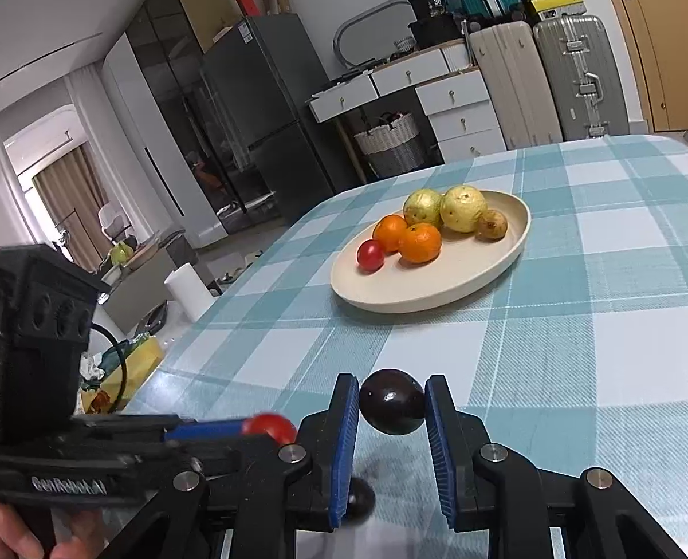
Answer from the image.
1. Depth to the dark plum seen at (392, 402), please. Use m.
0.118 m
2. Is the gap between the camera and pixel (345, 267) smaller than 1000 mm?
yes
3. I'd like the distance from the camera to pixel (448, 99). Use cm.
172.3 cm
